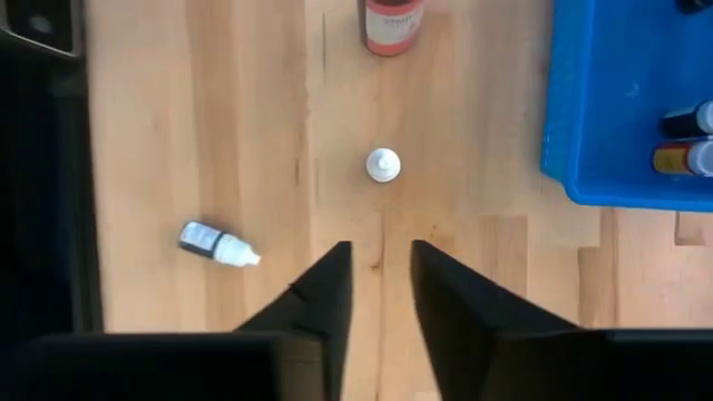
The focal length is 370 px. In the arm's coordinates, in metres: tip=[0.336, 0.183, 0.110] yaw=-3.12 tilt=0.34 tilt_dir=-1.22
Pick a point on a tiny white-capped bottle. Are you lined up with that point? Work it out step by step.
Tiny white-capped bottle: at (382, 167)
Going straight down, the gripper lands at: (393, 223)
Gap right in the image ≈ -0.007 m
Gap up in the image ≈ 0.034 m
Image right, in the arm's axes = (cos(yaw), sin(yaw)) = (cos(-3.12), sin(-3.12)) = (-1.000, -0.022)
Image up, in the arm's axes = (-sin(yaw), cos(yaw)) = (0.022, -1.000)
Move = gap right * image right + gap up * image up = -0.007 * (-1.000, -0.022) + 0.034 * (0.022, -1.000) = (0.008, -0.034) m
Target = tip + move = (0.336, 0.183) + (0.008, -0.034) = (0.344, 0.149) m
Distance to move = sqrt(0.008^2 + (-0.034)^2) = 0.035 m
Lined up (within 0.02 m)? 0.035 >= 0.02, so no
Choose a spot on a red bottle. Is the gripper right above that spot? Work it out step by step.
Red bottle: at (391, 26)
Going straight down, the gripper lands at: (393, 223)
Gap right in the image ≈ -0.002 m
Gap up in the image ≈ 0.100 m
Image right, in the arm's axes = (cos(yaw), sin(yaw)) = (cos(-3.12), sin(-3.12)) = (-1.000, -0.022)
Image up, in the arm's axes = (-sin(yaw), cos(yaw)) = (0.022, -1.000)
Move = gap right * image right + gap up * image up = -0.002 * (-1.000, -0.022) + 0.100 * (0.022, -1.000) = (0.004, -0.100) m
Target = tip + move = (0.336, 0.183) + (0.004, -0.100) = (0.340, 0.083) m
Distance to move = sqrt(0.004^2 + (-0.100)^2) = 0.100 m
Lined up (within 0.02 m)? 0.100 >= 0.02, so no
